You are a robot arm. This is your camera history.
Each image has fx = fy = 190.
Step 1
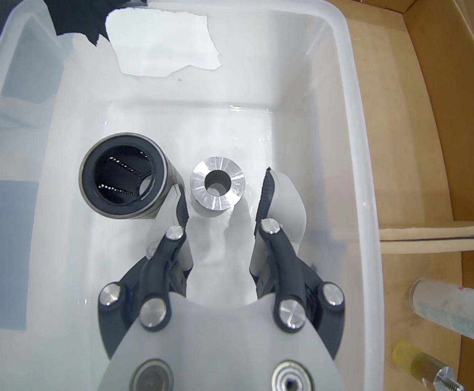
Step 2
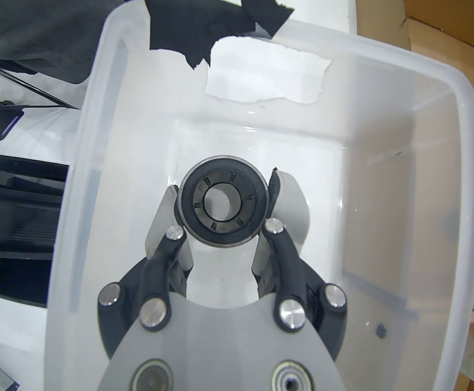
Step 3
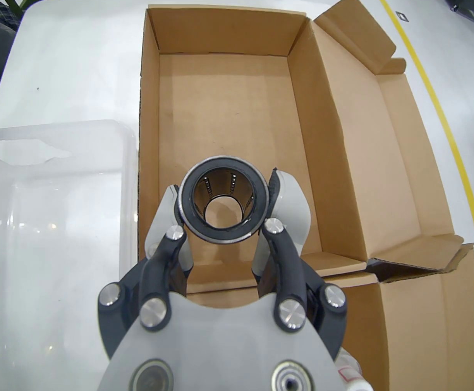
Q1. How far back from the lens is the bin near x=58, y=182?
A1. approximately 21.2 cm

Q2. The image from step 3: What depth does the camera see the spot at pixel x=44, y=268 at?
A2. approximately 19.7 cm

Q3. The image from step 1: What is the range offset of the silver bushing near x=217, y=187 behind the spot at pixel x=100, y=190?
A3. approximately 3.6 cm

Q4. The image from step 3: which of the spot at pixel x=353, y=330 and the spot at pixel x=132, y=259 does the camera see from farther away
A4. the spot at pixel x=353, y=330

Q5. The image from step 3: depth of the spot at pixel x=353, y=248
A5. approximately 19.5 cm

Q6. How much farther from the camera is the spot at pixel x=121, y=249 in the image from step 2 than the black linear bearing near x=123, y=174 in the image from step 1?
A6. 3.0 cm

